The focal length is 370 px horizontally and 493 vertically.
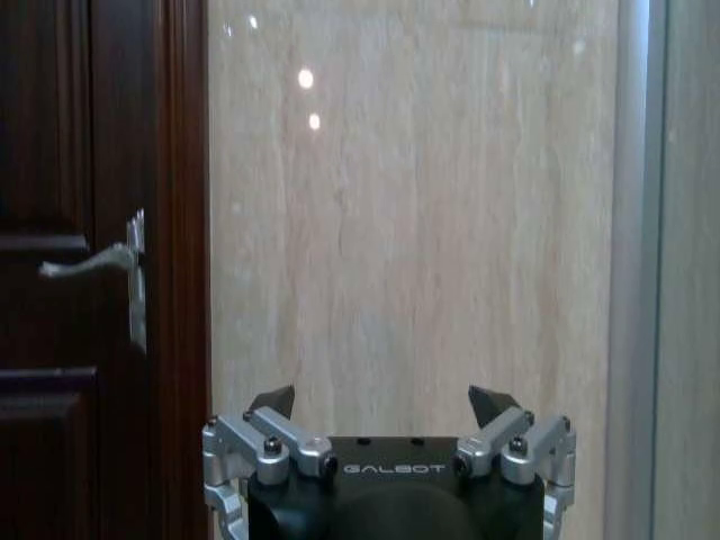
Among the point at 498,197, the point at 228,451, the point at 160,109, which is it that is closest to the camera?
the point at 228,451

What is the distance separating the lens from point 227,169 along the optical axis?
41.4cm

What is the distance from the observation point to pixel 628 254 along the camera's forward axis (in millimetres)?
452

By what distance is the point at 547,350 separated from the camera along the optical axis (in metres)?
0.464

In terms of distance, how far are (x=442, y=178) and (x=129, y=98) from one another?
0.429 metres

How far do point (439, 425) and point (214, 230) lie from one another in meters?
0.322

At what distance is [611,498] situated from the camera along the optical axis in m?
0.470

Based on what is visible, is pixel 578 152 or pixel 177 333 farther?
pixel 578 152

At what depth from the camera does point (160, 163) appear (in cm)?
39.6

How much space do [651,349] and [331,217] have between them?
1.325 ft

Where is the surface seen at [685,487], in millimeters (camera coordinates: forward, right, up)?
(423, 372, -186)

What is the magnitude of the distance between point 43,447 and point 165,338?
280 millimetres

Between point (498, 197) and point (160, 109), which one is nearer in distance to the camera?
point (160, 109)

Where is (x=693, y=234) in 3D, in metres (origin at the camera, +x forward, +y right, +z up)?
(0.418, 0.377, 0.035)

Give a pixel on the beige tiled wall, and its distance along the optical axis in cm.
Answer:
(411, 214), 43.8 cm

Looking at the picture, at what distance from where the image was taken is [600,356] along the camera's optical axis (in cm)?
47.1

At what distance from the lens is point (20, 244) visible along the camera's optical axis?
488 mm

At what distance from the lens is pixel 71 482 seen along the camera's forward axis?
50.7 cm
